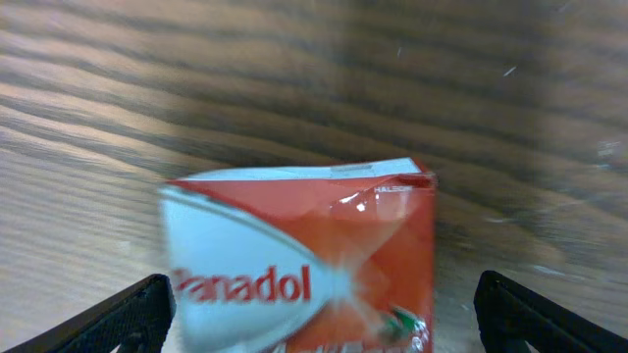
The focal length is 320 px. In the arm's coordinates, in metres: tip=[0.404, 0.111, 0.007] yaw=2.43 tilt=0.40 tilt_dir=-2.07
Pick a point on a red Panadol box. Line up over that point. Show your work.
Red Panadol box: pixel (314, 265)
Going straight down, the gripper lands at: (313, 289)
Offset right in the picture ≈ 0.002 m
Offset up in the picture ≈ 0.013 m
Picture right, in the arm's axes = (cos(yaw), sin(yaw)) = (cos(2.43), sin(2.43)) = (-0.757, 0.653)
Picture up, in the arm's axes = (-sin(yaw), cos(yaw)) = (-0.653, -0.757)
Move = offset right × picture right + offset up × picture up = 0.002 × (-0.757, 0.653) + 0.013 × (-0.653, -0.757) = (-0.010, -0.009) m
Target = tip + move = (0.404, 0.111) + (-0.010, -0.009) = (0.394, 0.102) m
Length of the move = √((-0.010)² + (-0.009)²) = 0.013 m
Lined up before moving (within 0.02 m)? 0.013 < 0.02, so yes
